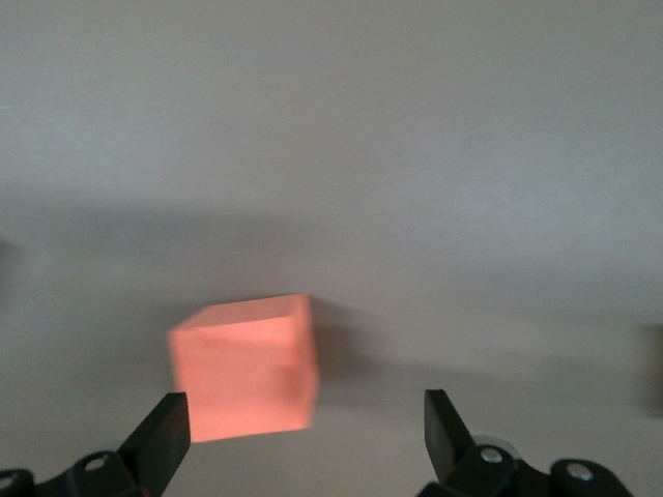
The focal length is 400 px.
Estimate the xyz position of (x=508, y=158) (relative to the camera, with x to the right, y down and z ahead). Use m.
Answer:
(0.106, -0.056, 0.244)

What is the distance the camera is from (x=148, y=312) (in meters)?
0.26

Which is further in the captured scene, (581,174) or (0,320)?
(0,320)

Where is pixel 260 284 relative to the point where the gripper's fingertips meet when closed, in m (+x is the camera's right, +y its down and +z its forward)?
(-0.036, -0.038, 0.092)

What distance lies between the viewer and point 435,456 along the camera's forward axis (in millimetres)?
133

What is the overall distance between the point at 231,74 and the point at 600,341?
0.28m

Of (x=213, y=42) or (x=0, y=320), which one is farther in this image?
(x=0, y=320)

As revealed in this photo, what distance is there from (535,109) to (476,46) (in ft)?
0.17

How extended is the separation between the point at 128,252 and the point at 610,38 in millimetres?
322

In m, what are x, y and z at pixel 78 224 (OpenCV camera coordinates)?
(-0.165, -0.017, 0.256)

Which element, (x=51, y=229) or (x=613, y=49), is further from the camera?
(x=51, y=229)

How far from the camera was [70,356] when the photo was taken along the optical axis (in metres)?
0.26

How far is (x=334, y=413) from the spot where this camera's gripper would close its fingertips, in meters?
0.11

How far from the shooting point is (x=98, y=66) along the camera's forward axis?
0.806ft

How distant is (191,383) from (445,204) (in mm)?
175

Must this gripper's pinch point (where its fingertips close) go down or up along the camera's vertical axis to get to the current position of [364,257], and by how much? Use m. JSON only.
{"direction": "up", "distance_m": 0.055}

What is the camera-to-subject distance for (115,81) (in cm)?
24.6

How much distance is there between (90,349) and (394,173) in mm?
229

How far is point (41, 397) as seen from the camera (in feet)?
0.88

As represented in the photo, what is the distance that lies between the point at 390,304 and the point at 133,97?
206 mm

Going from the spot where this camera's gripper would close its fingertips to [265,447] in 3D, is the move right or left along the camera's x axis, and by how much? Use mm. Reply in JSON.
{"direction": "left", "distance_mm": 35}

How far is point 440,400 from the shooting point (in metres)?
0.14

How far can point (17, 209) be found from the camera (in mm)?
256

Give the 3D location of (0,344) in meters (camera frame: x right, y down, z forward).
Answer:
(-0.222, 0.063, 0.265)

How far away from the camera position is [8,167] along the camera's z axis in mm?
253
